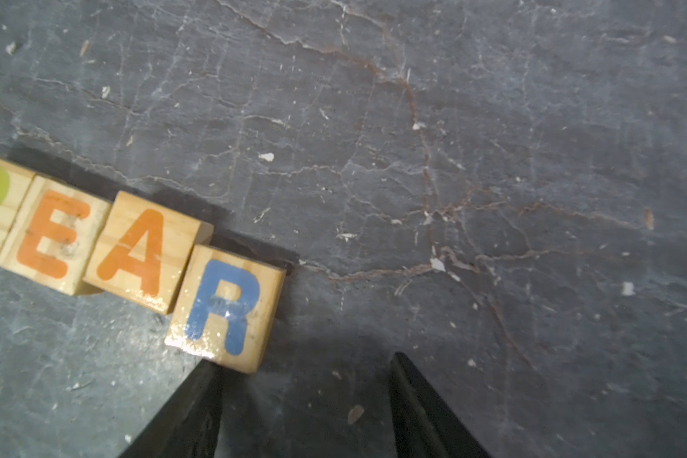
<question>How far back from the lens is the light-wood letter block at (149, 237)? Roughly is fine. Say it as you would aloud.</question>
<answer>Nine centimetres</answer>
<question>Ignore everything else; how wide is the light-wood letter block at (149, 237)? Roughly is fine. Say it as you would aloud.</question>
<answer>Three centimetres</answer>
